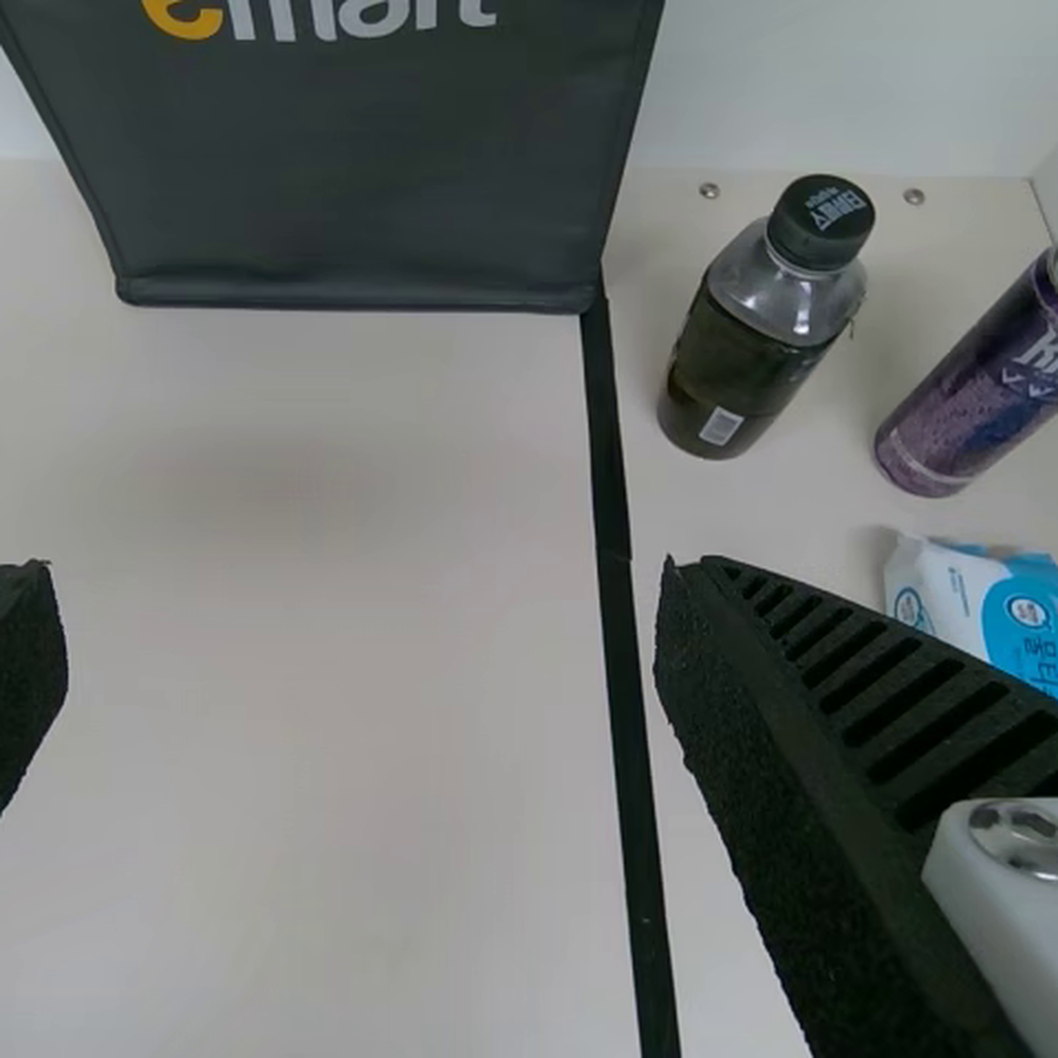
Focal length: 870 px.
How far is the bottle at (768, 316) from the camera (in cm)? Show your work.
Physical size ≈ 6.7 cm
Edge pixels: (708, 270), (820, 356)
Size in the image = sqrt((820 - 708)^2 + (356 - 270)^2) = 141 px
Depth = focal length * physical size / size in the image = 870 * 6.7 / 141 = 41.3 cm
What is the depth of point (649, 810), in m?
0.422
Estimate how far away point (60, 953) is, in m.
0.389
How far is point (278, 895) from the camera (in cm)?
40.2
